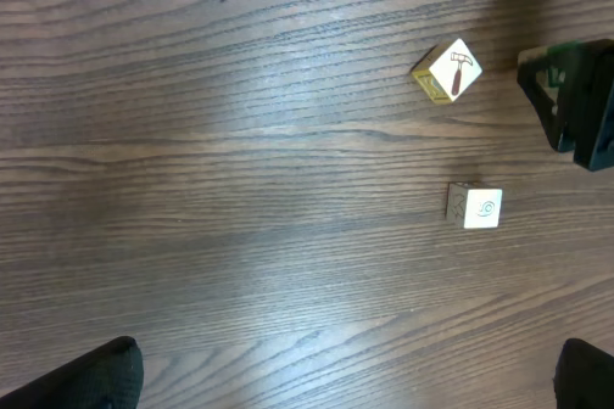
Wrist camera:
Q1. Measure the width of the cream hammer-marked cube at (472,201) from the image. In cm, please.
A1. 3.9 centimeters.

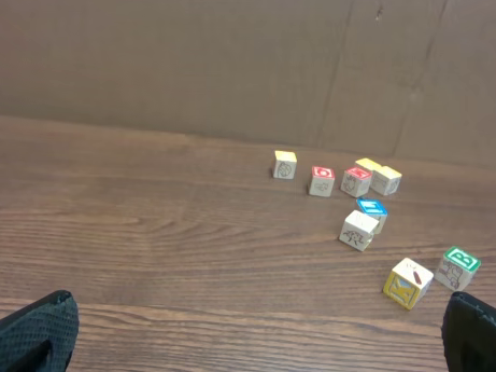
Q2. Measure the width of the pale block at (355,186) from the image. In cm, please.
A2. 3.7 centimeters.

